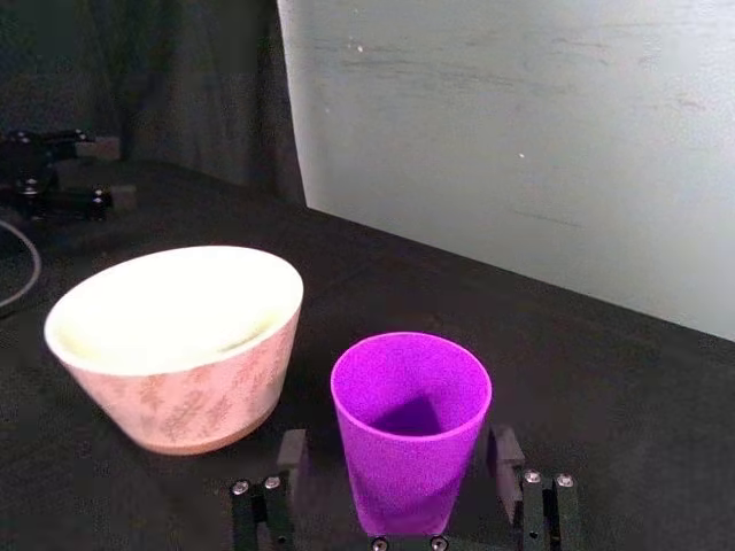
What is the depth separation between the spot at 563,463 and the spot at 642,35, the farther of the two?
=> 286mm
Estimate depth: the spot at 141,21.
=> 757mm
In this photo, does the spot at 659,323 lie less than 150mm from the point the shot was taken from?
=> no
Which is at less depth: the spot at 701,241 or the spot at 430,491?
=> the spot at 430,491
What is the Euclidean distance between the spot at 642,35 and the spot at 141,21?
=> 758mm
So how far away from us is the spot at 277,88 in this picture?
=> 822mm
